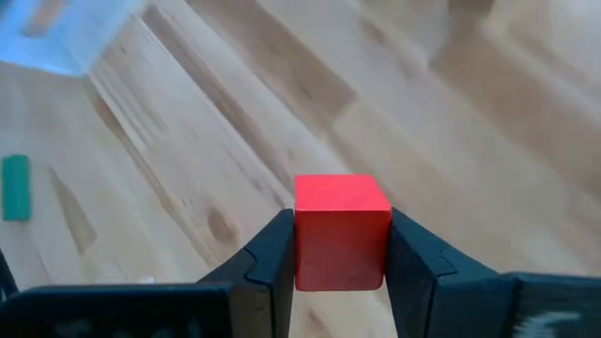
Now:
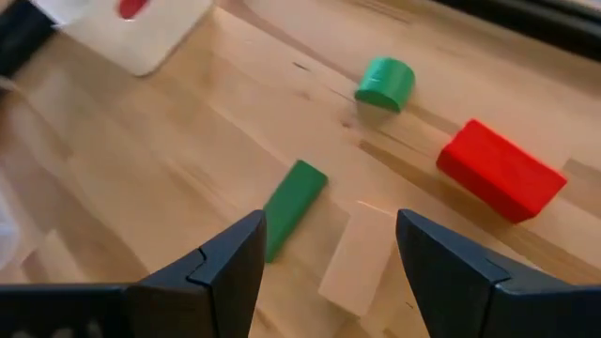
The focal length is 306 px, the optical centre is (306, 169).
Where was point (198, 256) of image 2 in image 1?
on the gripper
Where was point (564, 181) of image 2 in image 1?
out of view
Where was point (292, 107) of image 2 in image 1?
out of view
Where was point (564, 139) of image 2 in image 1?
out of view
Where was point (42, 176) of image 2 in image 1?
out of view
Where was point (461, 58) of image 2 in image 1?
out of view
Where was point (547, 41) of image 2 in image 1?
out of view
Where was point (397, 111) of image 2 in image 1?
out of view
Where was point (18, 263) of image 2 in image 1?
[138, 14]
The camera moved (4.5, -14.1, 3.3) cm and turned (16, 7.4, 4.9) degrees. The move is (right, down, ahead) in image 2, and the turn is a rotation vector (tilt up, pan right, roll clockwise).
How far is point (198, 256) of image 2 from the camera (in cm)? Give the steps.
In image 1: it moves with the camera, so can't triangulate
Depth ≈ 7.0 cm
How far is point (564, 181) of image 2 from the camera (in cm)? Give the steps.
In image 1: out of view, so can't triangulate
Depth ≈ 16.4 cm
